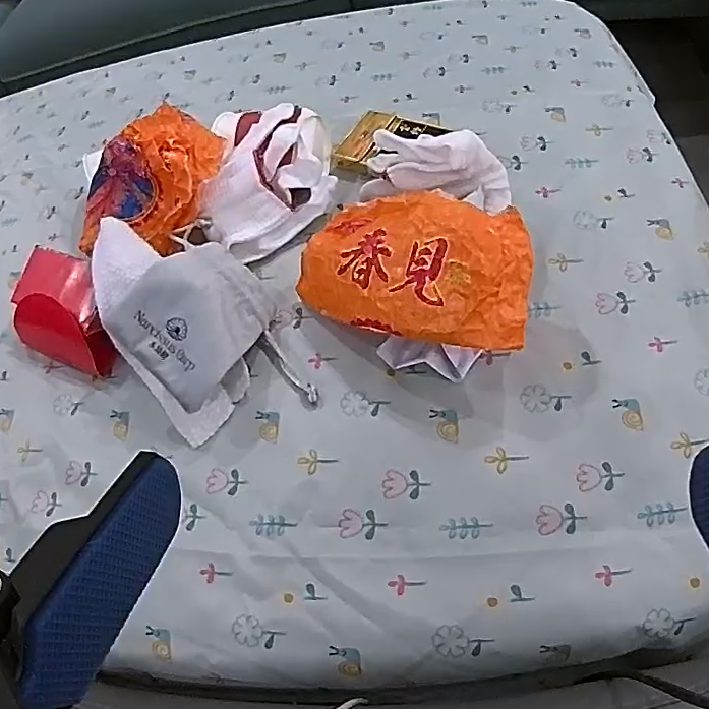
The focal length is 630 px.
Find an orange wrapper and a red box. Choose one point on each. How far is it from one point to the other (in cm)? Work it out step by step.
Orange wrapper: at (424, 264), depth ≈ 31.4 cm
Red box: at (57, 319), depth ≈ 34.1 cm
Gap in the image plane ≈ 23.2 cm
Depth gap = 34.1 − 31.4 = 2.7 cm
Straight-line distance = √(gap in the image plane² + depth gap²) = √(23.2² + 2.7²) = 23.4 cm
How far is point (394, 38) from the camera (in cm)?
56.6
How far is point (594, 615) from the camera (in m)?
0.24
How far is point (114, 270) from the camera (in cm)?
33.5
